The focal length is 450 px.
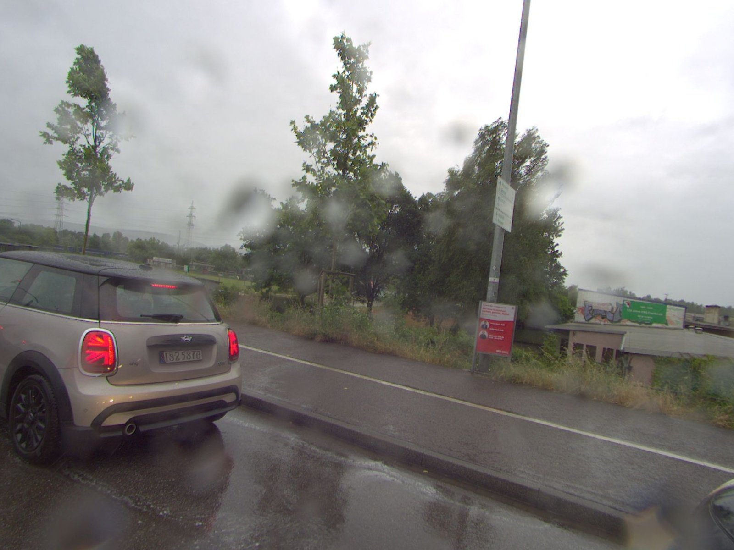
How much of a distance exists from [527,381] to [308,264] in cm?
4086

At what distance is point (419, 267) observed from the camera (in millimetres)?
43737

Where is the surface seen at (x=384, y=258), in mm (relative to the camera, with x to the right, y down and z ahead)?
(1545, -1430, 40951)

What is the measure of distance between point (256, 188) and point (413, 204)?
15.3 m

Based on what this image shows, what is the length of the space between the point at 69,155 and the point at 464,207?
2529 cm

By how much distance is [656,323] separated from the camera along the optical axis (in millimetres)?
48378

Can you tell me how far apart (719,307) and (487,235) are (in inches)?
1388

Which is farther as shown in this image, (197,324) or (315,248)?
(315,248)

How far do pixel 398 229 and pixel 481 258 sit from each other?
9.45m

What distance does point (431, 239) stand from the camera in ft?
124

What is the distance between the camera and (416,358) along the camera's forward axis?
8708mm

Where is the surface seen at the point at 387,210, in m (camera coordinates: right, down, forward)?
(0.48, -1.47, 10.76)

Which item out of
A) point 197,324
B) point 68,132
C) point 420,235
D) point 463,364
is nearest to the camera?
point 197,324

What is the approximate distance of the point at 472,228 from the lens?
3243 centimetres

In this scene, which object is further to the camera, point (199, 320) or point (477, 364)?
point (477, 364)

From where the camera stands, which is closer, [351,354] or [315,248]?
[351,354]

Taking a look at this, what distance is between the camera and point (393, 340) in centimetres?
898

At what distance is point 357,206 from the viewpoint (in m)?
11.0

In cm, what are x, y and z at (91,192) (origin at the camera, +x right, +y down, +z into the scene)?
(-1047, -303, 1713)

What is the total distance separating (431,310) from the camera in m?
38.2

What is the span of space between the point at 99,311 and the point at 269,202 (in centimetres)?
4118

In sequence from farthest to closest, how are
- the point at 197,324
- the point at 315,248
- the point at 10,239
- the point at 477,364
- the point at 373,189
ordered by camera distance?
the point at 315,248 → the point at 10,239 → the point at 373,189 → the point at 477,364 → the point at 197,324

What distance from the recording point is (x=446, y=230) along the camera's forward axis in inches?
1277
